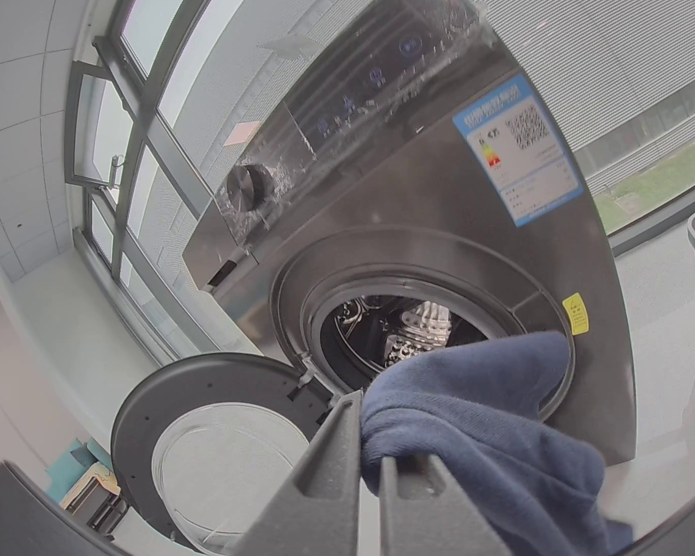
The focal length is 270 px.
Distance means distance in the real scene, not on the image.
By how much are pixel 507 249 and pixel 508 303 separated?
0.068m

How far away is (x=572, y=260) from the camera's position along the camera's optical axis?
7.64 inches

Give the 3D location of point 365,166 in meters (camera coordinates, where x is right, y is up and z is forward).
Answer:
(0.016, 0.103, 0.231)

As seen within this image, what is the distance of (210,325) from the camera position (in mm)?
2445

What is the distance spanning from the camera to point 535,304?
238 mm

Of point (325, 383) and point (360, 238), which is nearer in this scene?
point (360, 238)

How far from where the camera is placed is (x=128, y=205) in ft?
6.290

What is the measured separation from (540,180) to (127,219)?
3051 mm

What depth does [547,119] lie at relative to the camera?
0.148 metres

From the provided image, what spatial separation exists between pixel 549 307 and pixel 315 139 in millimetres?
291

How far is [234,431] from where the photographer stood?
0.388 metres

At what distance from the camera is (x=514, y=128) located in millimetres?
162

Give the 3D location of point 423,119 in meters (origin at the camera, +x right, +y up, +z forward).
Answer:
(0.061, 0.129, 0.188)

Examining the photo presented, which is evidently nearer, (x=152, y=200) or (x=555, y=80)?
(x=555, y=80)

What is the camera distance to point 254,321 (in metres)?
0.480

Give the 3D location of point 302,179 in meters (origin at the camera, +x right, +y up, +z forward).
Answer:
(-0.047, 0.101, 0.260)

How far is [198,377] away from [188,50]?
5.276 ft

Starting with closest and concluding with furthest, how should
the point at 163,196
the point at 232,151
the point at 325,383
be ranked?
the point at 325,383
the point at 232,151
the point at 163,196

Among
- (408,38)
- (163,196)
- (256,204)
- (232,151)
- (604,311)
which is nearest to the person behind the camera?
(408,38)

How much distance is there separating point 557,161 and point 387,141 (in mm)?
145

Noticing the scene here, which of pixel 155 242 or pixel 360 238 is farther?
pixel 155 242

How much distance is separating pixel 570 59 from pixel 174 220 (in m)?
2.382

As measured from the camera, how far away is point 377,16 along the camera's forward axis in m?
0.154
